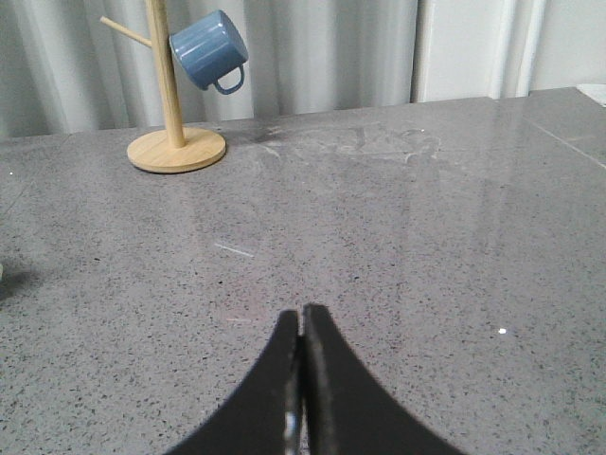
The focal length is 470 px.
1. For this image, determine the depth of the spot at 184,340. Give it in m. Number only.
0.337
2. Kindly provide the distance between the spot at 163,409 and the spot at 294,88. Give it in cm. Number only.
59.1
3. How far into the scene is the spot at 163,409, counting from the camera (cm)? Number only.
28.8
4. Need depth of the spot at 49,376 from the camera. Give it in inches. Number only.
12.4
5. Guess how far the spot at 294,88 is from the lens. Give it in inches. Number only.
30.4
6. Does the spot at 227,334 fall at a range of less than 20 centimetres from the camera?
Nope.
